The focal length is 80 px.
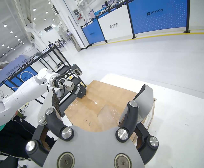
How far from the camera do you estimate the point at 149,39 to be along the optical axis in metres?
2.195

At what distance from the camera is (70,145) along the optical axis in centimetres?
5.1

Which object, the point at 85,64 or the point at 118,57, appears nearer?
the point at 118,57

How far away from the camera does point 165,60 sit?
1378 mm

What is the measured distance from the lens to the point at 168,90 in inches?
14.72

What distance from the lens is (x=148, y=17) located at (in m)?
2.017

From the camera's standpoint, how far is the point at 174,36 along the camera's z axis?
1729 mm

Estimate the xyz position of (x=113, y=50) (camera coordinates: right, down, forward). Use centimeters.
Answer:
(57.1, -117.4, 281.2)

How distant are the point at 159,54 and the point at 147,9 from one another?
1.433m

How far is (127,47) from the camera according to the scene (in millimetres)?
2434

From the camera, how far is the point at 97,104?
12.78 inches

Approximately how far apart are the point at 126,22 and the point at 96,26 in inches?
57.80

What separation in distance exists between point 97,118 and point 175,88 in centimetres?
129.8

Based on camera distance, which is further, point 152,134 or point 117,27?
point 117,27

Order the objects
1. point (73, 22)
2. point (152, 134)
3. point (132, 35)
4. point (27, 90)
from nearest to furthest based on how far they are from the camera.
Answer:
point (152, 134) < point (27, 90) < point (132, 35) < point (73, 22)

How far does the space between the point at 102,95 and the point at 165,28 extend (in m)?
2.906

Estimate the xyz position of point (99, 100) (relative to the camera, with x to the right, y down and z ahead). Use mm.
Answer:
(7, 81, 336)

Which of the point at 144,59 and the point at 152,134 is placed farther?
the point at 144,59

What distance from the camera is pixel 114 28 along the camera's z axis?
2990mm

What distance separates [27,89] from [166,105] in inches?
26.71

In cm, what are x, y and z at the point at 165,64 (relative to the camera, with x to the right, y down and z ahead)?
(126.8, -32.7, 132.0)

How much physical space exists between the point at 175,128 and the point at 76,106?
0.421m

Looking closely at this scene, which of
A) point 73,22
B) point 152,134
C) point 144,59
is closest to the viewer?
point 152,134
